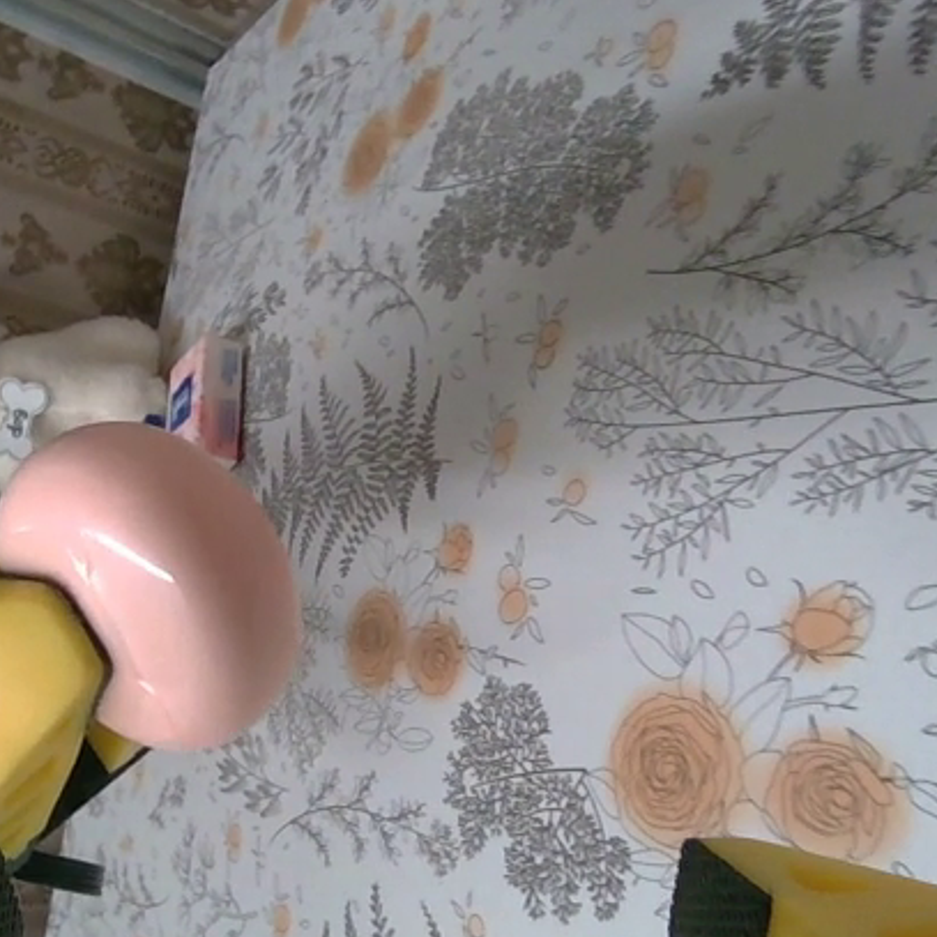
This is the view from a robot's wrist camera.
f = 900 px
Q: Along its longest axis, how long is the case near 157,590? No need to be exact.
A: Estimated 5 cm.
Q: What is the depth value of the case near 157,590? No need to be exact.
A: Depth: 11 cm.
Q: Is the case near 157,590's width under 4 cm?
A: Yep
